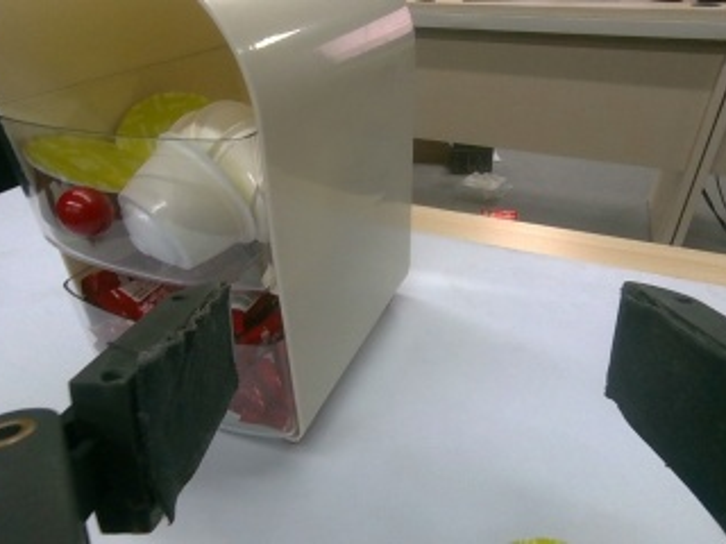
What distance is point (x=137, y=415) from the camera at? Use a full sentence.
The range from the camera to point (x=137, y=415) is 6.5 centimeters.
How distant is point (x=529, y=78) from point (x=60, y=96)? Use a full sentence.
A string stretched from point (x=60, y=96) to point (x=529, y=78) would measure 145.2 centimeters.
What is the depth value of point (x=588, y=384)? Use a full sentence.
The z-distance from the camera to point (x=588, y=384) is 27.9 centimeters.
